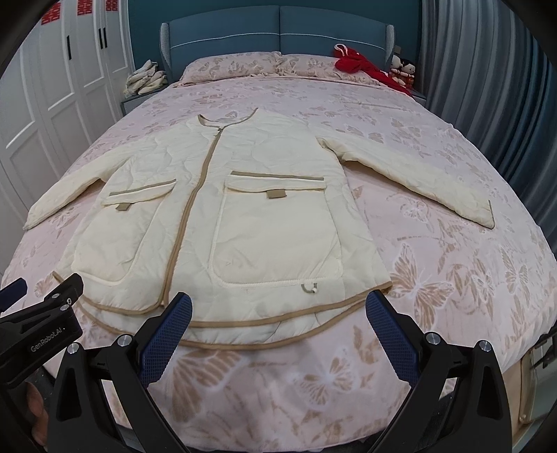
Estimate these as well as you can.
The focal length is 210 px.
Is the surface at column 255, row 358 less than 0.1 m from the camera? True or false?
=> False
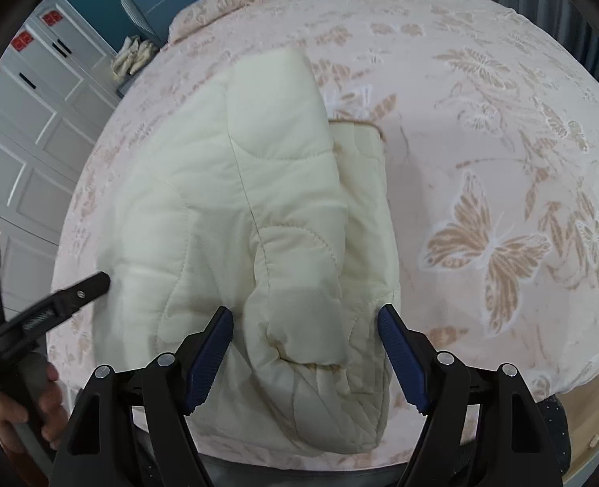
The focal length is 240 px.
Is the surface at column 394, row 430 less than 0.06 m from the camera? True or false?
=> False
